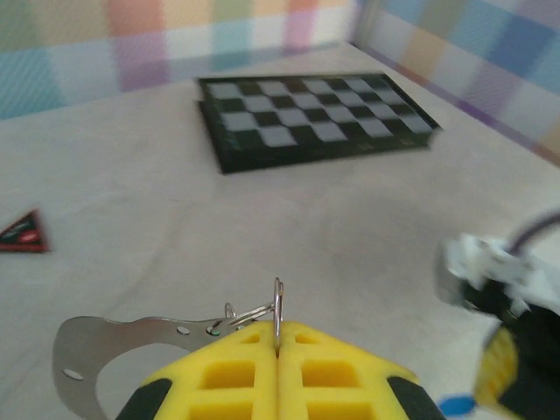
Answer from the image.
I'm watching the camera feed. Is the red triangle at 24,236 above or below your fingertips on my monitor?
above
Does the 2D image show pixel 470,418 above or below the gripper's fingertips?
below
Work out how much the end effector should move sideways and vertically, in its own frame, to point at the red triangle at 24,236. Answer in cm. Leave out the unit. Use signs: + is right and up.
(-26, -10)
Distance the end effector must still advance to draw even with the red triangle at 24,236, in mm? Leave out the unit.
232
